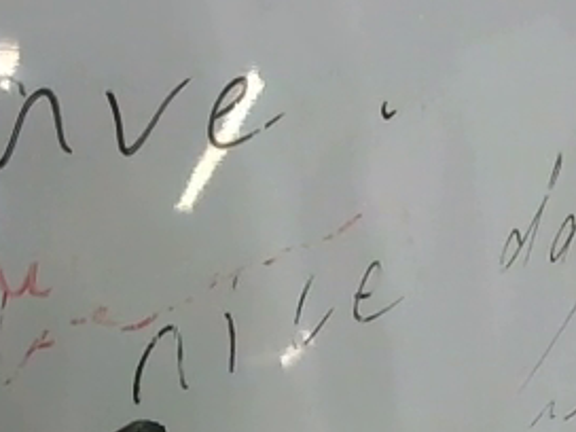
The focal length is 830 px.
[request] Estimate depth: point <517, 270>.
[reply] 12.2 in
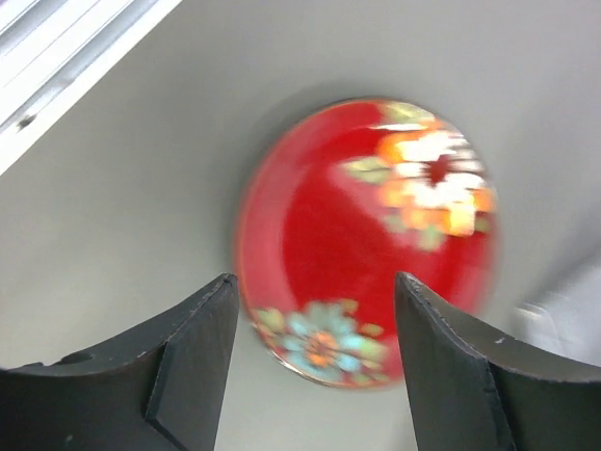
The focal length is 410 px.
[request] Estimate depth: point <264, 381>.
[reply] 8.7 in
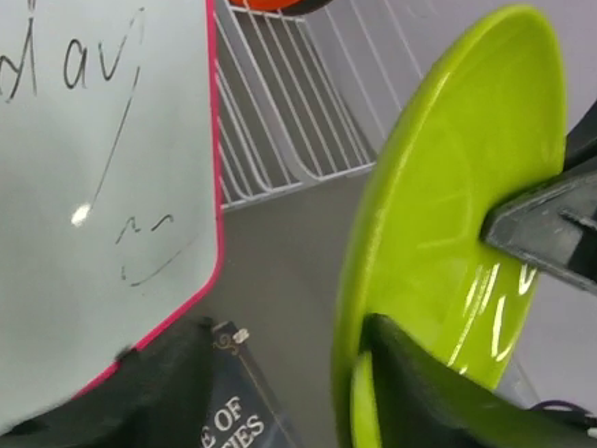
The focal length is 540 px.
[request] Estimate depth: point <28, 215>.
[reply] 8.7 in
